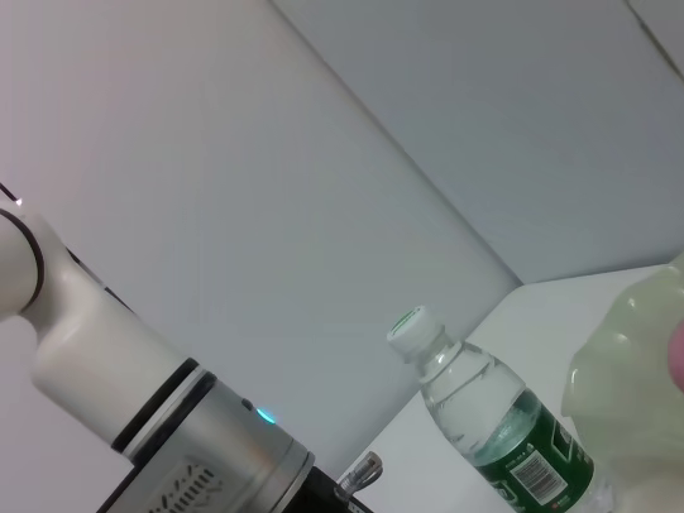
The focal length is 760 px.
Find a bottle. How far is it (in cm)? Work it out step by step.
Position in the image: (500, 436)
Edges: (465, 459), (534, 394)
Size in the image = sqrt((534 - 465)^2 + (459 - 394)^2) = 95 px
Physical size: about 5.8 cm
Depth = focal length * physical size / size in the image = 760 * 5.8 / 95 = 46.4 cm
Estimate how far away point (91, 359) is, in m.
0.37
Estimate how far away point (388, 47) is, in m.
0.78
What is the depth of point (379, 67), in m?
0.82
